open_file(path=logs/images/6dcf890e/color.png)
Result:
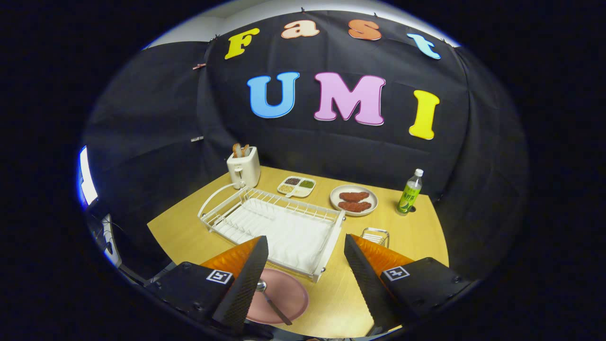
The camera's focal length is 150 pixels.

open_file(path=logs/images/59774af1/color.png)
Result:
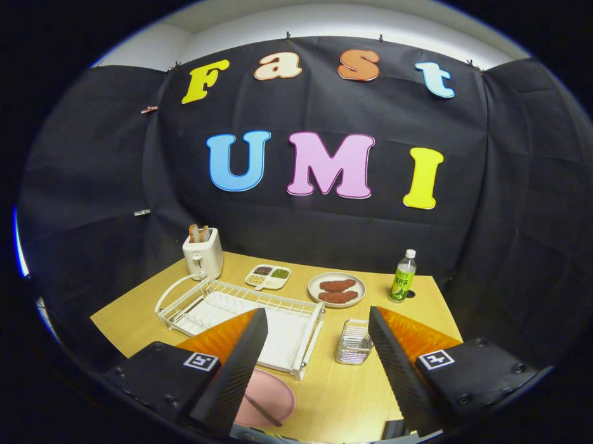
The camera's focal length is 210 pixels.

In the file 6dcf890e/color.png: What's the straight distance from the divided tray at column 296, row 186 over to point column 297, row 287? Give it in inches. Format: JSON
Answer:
{"result_in": 19.5}
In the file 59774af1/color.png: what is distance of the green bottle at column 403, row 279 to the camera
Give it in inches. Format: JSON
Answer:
{"result_in": 21.6}
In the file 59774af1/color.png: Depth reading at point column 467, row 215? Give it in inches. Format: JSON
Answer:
{"result_in": 29.4}
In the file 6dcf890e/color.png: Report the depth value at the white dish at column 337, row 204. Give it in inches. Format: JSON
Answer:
{"result_in": 23.0}
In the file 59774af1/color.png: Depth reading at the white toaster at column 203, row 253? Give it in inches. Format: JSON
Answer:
{"result_in": 26.3}
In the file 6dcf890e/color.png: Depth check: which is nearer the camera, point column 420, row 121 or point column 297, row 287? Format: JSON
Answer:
{"result": "point column 297, row 287"}
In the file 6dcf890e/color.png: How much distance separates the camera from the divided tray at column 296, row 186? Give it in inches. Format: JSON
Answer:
{"result_in": 27.3}
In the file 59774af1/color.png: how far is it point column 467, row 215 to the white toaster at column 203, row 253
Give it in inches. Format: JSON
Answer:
{"result_in": 45.1}
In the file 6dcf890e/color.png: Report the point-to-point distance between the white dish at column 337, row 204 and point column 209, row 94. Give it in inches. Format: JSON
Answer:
{"result_in": 42.6}
